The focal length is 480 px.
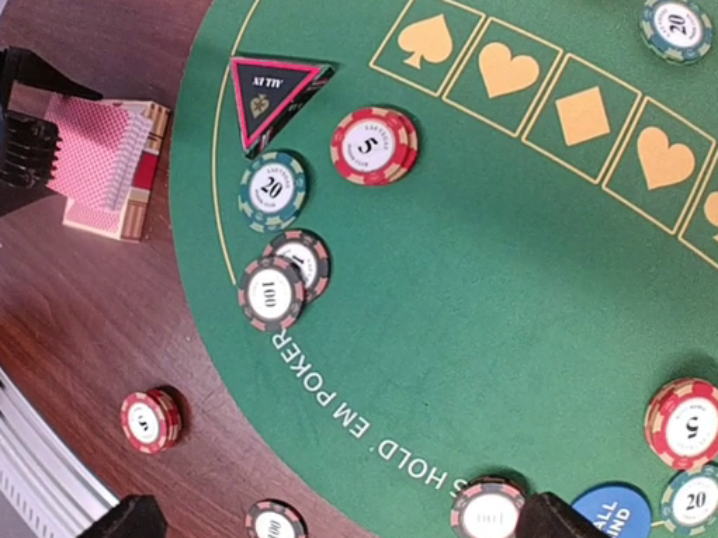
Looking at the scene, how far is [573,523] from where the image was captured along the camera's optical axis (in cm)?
7.7

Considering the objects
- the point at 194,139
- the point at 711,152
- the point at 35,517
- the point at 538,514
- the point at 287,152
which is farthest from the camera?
the point at 35,517

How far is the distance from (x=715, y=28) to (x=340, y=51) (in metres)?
0.212

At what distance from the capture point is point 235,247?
26.4cm

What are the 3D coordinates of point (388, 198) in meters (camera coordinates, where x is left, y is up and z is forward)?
(-0.015, 0.035, 0.237)

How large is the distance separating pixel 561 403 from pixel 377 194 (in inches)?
5.41

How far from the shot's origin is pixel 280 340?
0.254 metres

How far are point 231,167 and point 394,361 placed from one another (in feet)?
0.471

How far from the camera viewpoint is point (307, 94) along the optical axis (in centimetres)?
24.9

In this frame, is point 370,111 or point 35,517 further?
point 35,517

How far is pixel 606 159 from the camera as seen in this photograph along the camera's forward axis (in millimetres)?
204

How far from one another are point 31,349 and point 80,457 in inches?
4.00

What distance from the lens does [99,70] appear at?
12.41 inches

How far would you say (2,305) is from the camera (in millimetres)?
348

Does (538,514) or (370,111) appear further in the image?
(370,111)

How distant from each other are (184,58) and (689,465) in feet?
1.224

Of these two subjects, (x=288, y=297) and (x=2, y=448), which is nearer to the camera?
(x=288, y=297)

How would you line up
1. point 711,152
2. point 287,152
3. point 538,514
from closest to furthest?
1. point 538,514
2. point 711,152
3. point 287,152

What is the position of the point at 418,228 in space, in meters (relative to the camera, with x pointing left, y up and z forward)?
(-0.029, 0.020, 0.232)

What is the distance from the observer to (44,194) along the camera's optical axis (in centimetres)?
27.4

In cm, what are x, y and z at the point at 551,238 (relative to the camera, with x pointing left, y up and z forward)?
(-9.1, 1.5, 21.2)

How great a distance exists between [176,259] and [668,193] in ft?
0.903

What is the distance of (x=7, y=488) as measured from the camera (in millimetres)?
341
